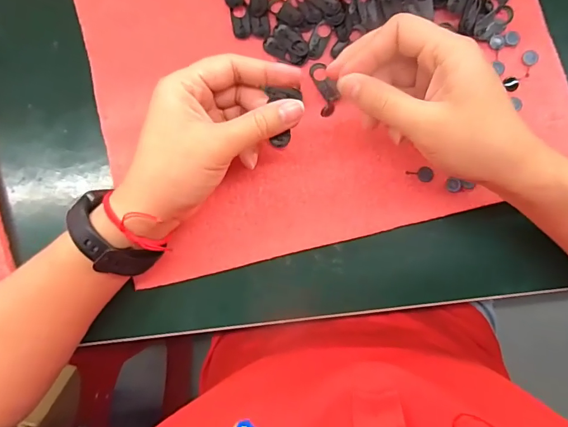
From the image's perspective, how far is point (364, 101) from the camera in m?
0.230

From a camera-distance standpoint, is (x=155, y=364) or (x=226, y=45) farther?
(x=155, y=364)

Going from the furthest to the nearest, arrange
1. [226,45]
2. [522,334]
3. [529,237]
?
[522,334] → [226,45] → [529,237]

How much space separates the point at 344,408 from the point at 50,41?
1.130 feet

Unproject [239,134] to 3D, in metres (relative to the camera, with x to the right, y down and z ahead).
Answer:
(-0.025, -0.047, 0.240)

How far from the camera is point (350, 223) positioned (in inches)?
11.66

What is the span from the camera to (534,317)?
0.541 m

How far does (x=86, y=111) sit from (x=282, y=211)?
6.81 inches

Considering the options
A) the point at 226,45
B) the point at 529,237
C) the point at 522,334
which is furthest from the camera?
the point at 522,334

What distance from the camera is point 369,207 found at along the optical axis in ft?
0.969

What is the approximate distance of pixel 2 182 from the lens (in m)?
0.337

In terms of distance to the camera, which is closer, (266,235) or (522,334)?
(266,235)

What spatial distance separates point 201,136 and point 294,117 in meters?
0.058

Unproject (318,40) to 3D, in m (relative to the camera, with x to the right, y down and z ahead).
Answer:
(0.027, -0.131, 0.301)

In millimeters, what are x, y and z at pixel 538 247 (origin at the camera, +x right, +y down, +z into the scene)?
(173, 23, 274)

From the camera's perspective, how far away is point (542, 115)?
0.285 metres

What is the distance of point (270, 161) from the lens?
1.001 feet

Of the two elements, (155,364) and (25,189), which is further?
(155,364)

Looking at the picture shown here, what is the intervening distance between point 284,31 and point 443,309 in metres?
0.328

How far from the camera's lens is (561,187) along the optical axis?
0.707 feet

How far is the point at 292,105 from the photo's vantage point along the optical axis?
0.816 ft

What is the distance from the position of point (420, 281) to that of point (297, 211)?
0.342 feet

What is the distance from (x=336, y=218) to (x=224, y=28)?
16.8 cm
